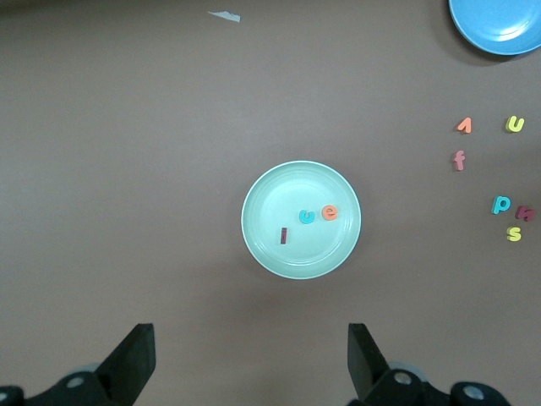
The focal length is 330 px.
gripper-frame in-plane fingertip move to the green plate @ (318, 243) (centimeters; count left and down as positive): (-9, 4)
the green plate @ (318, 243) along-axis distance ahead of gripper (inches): 16
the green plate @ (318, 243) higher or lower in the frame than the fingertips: higher
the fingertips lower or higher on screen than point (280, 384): higher
